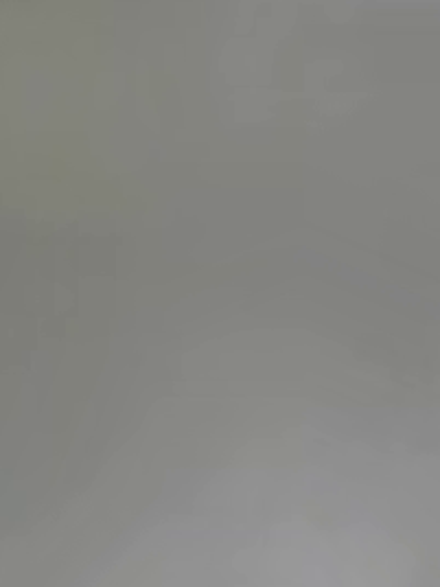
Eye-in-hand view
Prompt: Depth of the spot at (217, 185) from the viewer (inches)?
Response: 16.9 in

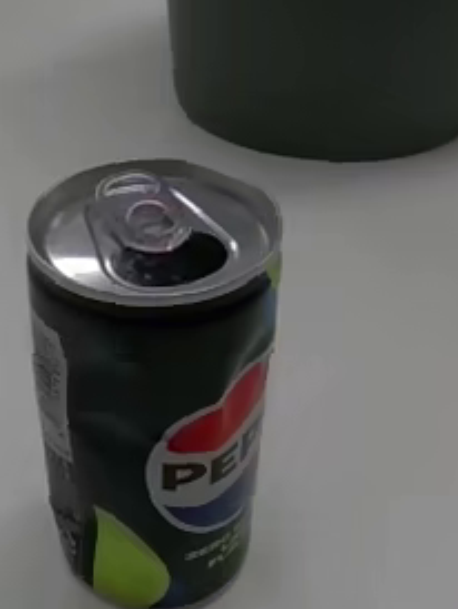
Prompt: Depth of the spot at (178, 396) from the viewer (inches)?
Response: 6.9 in

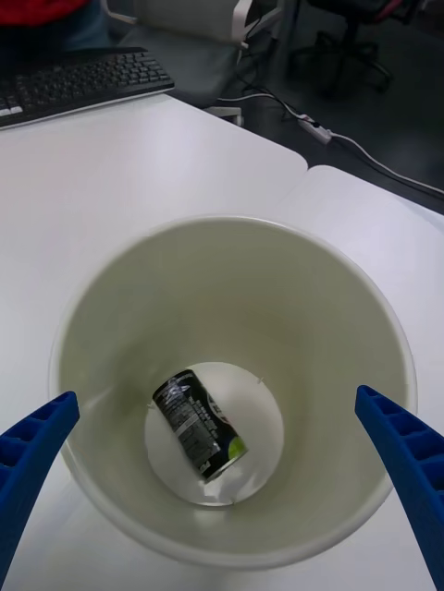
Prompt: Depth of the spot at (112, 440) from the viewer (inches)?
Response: 10.2 in

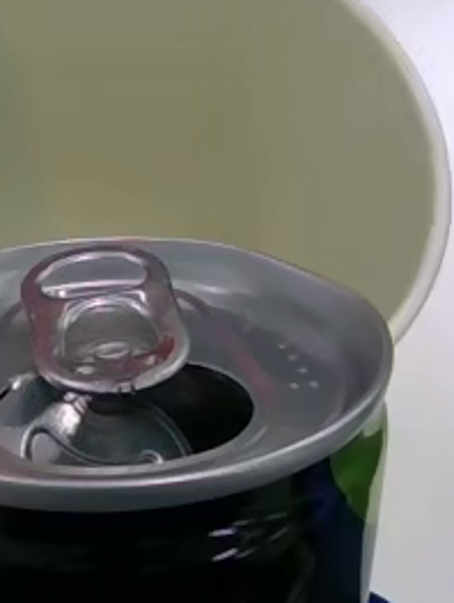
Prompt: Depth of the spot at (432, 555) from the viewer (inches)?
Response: 19.2 in

